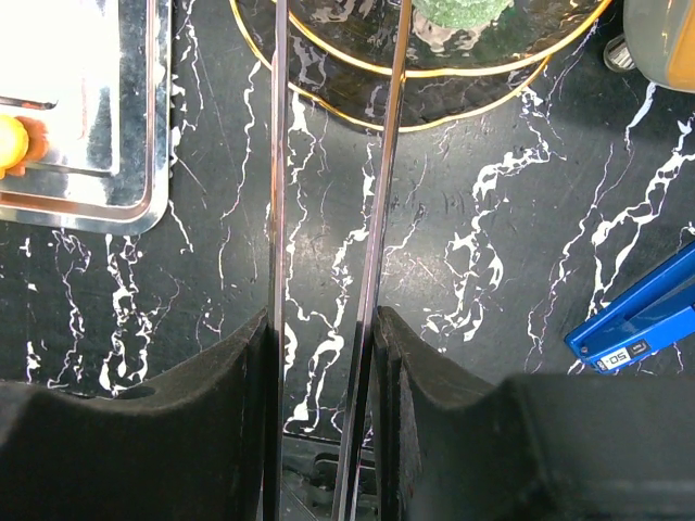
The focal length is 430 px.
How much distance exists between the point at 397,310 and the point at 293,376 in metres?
0.110

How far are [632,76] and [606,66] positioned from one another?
2.1cm

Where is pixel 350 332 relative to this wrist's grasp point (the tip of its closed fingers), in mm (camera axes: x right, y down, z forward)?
(10, 42, 218)

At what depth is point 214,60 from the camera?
303mm

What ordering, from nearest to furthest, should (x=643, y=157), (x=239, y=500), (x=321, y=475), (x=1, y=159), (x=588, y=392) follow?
1. (x=588, y=392)
2. (x=239, y=500)
3. (x=1, y=159)
4. (x=643, y=157)
5. (x=321, y=475)

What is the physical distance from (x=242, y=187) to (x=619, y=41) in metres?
0.285

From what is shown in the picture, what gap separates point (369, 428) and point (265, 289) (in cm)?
15.4

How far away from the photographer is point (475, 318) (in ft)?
1.195

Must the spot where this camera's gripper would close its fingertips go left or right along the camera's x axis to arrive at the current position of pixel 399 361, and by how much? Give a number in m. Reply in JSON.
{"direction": "right", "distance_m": 0.019}

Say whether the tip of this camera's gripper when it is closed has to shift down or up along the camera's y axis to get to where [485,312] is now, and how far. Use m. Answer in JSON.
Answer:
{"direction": "down", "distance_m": 0.024}

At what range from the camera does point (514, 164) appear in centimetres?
32.7

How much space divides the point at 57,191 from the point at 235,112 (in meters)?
0.155

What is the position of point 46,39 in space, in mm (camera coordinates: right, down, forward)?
(-213, -159, 298)

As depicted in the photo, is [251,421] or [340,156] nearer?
[251,421]

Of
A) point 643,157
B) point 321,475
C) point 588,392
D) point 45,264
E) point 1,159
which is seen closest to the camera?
point 588,392

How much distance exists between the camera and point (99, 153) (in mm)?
321

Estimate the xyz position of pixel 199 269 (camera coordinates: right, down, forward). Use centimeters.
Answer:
(-12.2, 0.4, 35.0)

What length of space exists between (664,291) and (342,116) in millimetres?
295

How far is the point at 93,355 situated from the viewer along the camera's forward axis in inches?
14.66

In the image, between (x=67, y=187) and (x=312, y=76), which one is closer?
(x=312, y=76)

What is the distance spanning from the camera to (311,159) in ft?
1.065

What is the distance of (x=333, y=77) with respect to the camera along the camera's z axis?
1.007 ft

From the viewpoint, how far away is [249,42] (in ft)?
0.965

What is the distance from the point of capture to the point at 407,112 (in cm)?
31.2

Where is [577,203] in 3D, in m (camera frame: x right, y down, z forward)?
(0.181, -0.048, 0.336)

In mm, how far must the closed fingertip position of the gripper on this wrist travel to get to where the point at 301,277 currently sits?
206
